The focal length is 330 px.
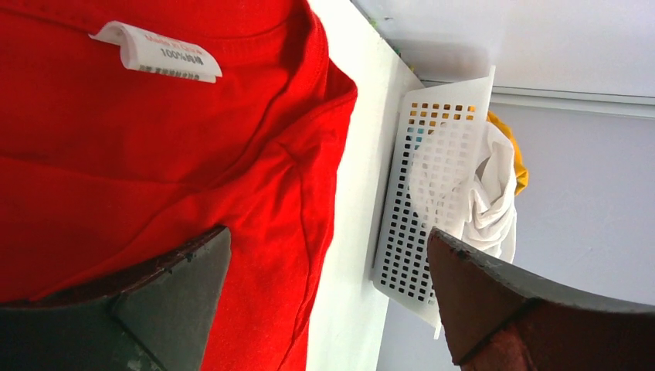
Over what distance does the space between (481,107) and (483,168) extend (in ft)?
0.213

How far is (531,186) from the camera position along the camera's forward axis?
2.027 ft

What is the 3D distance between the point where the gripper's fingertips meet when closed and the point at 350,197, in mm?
175

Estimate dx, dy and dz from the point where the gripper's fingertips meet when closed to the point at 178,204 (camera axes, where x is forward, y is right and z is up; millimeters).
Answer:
(-24, -55, 13)

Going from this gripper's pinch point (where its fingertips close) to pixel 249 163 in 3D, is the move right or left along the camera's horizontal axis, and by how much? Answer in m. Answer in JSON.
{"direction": "left", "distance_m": 0.035}

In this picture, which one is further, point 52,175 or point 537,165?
point 537,165

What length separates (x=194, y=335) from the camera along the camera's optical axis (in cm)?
10.9

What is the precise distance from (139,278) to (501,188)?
348mm

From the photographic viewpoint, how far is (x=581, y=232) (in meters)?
0.597

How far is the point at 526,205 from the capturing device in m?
0.625

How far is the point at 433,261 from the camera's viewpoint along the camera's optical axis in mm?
132

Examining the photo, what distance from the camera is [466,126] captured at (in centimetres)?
36.6

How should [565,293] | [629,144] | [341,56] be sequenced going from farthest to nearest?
[629,144] > [341,56] > [565,293]

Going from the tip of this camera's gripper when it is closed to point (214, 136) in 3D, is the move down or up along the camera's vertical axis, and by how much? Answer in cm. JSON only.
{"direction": "up", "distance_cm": 4.1}

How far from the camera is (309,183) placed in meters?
0.194

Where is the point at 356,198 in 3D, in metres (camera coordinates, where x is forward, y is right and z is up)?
(0.340, 0.028, -0.009)

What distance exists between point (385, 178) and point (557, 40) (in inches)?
9.07

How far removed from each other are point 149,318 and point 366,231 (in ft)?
1.096

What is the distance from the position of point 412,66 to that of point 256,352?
1.430 feet

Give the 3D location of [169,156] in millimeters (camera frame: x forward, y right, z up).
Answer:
(123, -59, 12)

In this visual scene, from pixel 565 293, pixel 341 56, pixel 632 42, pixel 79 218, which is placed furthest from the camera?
pixel 632 42

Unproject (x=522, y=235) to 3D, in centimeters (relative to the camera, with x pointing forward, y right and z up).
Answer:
(63.5, 37.3, -8.9)

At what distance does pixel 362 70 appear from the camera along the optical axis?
0.951ft

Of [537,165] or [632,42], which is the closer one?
[632,42]

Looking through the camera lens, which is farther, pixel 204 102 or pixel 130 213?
pixel 204 102

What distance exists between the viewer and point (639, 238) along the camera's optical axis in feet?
1.852

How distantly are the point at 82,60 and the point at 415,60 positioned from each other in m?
0.437
